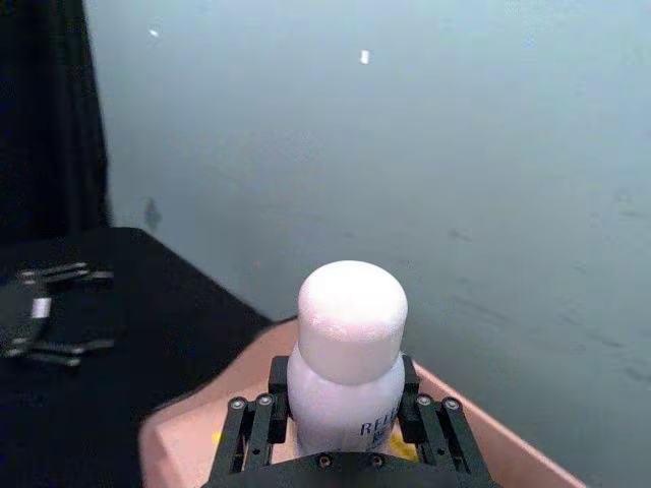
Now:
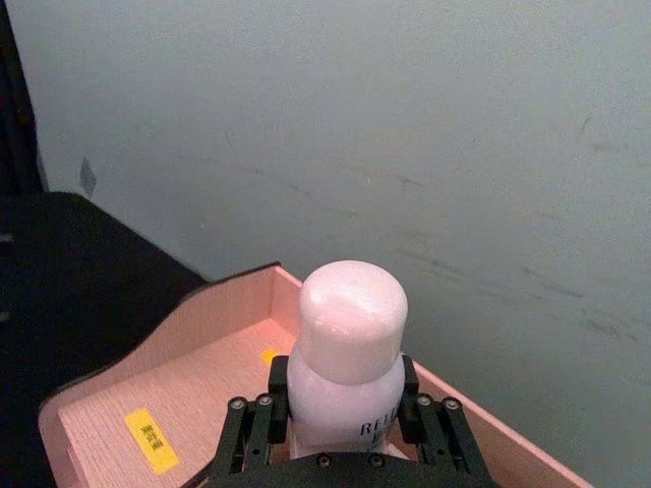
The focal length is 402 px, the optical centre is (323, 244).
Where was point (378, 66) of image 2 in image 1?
[432, 136]
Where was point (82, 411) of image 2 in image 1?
[175, 428]
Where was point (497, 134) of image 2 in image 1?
[540, 200]
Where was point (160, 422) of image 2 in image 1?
hidden
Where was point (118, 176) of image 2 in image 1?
[181, 215]
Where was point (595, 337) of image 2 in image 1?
[635, 386]
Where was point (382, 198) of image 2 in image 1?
[432, 249]
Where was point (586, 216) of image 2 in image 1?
[623, 275]
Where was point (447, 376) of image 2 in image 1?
[490, 416]
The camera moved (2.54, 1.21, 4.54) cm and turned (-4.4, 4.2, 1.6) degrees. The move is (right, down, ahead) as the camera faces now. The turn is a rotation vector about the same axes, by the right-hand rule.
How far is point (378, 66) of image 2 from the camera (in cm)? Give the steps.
Same point in image 1: (432, 136)
Lens distortion: small
Corrected for the turn = (432, 136) rotated by (4.4, -4.2, -1.6) degrees = (400, 102)
Disparity in y = 102 - 66 = 36 px
Pixels from centre = 102 - 244 = -142 px
Depth = (focal length * move down - pixels from centre * move ahead) / disparity = (402 * 1.21 - (-142) * 4.54) / 36 = (486.42 - (-644.68)) / 36 = 1131.1 / 36 = 31.4 cm
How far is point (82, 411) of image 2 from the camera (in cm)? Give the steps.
Same point in image 1: (175, 428)
Lens distortion: small
Corrected for the turn = (175, 428) rotated by (4.4, -4.2, -1.6) degrees = (151, 401)
Disparity in x = 151 - 82 = 69 px
Pixels from centre = 151 - 323 = -172 px
Depth = (focal length * move right - pixels from centre * move ahead) / disparity = (402 * 2.54 - (-172) * 4.54) / 69 = (1021.08 - (-780.88)) / 69 = 1801.96 / 69 = 26.1 cm
